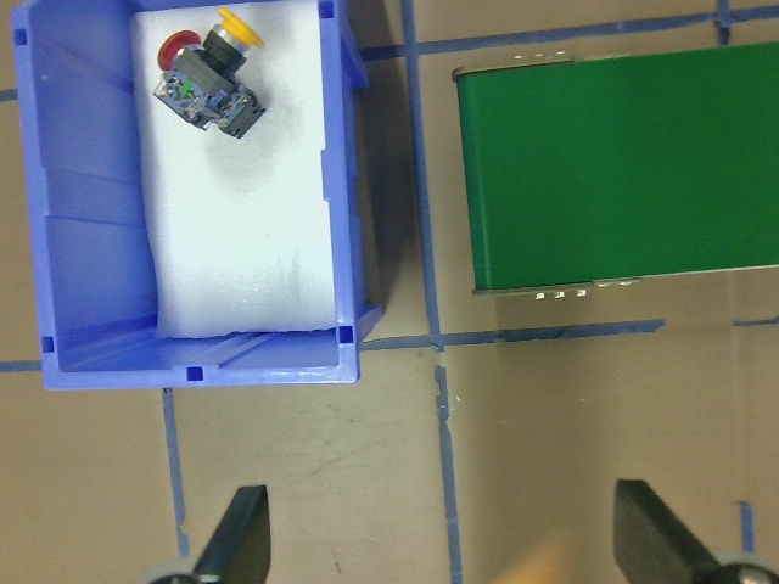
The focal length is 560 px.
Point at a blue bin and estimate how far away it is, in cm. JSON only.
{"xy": [74, 218], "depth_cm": 37.4}
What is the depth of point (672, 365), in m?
0.459
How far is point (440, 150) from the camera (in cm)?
46.2
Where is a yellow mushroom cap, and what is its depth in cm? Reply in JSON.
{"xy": [241, 26], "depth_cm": 37.7}
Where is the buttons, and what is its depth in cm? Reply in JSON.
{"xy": [208, 91], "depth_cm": 38.2}
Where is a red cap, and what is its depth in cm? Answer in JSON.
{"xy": [178, 46], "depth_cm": 41.0}
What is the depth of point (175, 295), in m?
0.458
